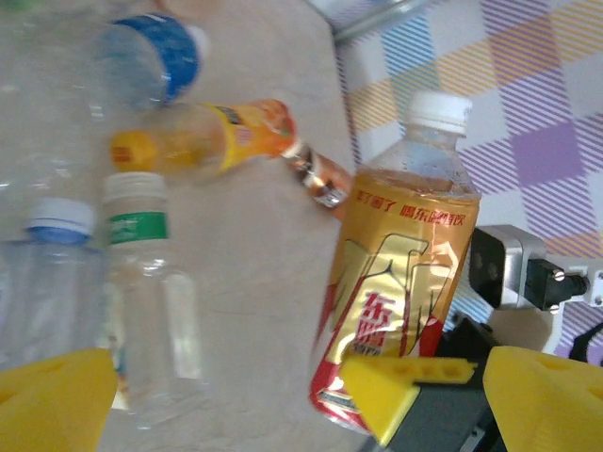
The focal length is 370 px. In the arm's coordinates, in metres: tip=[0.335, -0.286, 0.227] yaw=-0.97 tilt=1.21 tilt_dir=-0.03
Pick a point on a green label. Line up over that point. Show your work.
Green label: pixel (138, 227)
Where the gripper would land: left of the picture
Error right in the picture ≈ 0.048 m
Error up in the picture ≈ 0.091 m
Picture right, in the arm's axes = (cos(yaw), sin(yaw)) = (cos(-0.97), sin(-0.97)) = (0.565, -0.825)
Picture up, in the arm's axes = (-sin(yaw), cos(yaw)) = (0.825, 0.565)
Move = error right × picture right + error up × picture up = 0.048 × (0.565, -0.825) + 0.091 × (0.825, 0.565) = (0.102, 0.012) m
Goal = tip + move = (0.335, -0.286) + (0.102, 0.012) = (0.437, -0.274) m
Length of the move = √(0.102² + 0.012²) = 0.103 m
Lined up before the move (within 0.02 m)? 0.103 ≥ 0.02, so no
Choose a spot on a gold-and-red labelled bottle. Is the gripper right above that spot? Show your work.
Gold-and-red labelled bottle: pixel (406, 255)
Where the gripper would land: left of the picture
Error right in the picture ≈ 0.085 m
Error up in the picture ≈ 0.052 m
Picture right, in the arm's axes = (cos(yaw), sin(yaw)) = (cos(-0.97), sin(-0.97)) = (0.565, -0.825)
Picture up, in the arm's axes = (-sin(yaw), cos(yaw)) = (0.825, 0.565)
Move = error right × picture right + error up × picture up = 0.085 × (0.565, -0.825) + 0.052 × (0.825, 0.565) = (0.091, -0.041) m
Goal = tip + move = (0.335, -0.286) + (0.091, -0.041) = (0.426, -0.327) m
Length of the move = √(0.091² + (-0.041)²) = 0.100 m
Lined up (within 0.02 m)? 0.100 ≥ 0.02, so no
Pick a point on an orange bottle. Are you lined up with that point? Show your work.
Orange bottle: pixel (203, 138)
Where the gripper would land: left of the picture
Error right in the picture ≈ 0.085 m
Error up in the picture ≈ 0.181 m
Picture right, in the arm's axes = (cos(yaw), sin(yaw)) = (cos(-0.97), sin(-0.97)) = (0.565, -0.825)
Picture up, in the arm's axes = (-sin(yaw), cos(yaw)) = (0.825, 0.565)
Move = error right × picture right + error up × picture up = 0.085 × (0.565, -0.825) + 0.181 × (0.825, 0.565) = (0.197, 0.032) m
Goal = tip + move = (0.335, -0.286) + (0.197, 0.032) = (0.532, -0.254) m
Length of the move = √(0.197² + 0.032²) = 0.200 m
Lined up (within 0.02 m)? 0.200 ≥ 0.02, so no
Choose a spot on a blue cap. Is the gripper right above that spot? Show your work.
Blue cap: pixel (60, 234)
Where the gripper would land: left of the picture
Error right in the picture ≈ 0.005 m
Error up in the picture ≈ 0.074 m
Picture right, in the arm's axes = (cos(yaw), sin(yaw)) = (cos(-0.97), sin(-0.97)) = (0.565, -0.825)
Picture up, in the arm's axes = (-sin(yaw), cos(yaw)) = (0.825, 0.565)
Move = error right × picture right + error up × picture up = 0.005 × (0.565, -0.825) + 0.074 × (0.825, 0.565) = (0.064, 0.038) m
Goal = tip + move = (0.335, -0.286) + (0.064, 0.038) = (0.399, -0.248) m
Length of the move = √(0.064² + 0.038²) = 0.074 m
Lined up (within 0.02 m)? 0.074 ≥ 0.02, so no
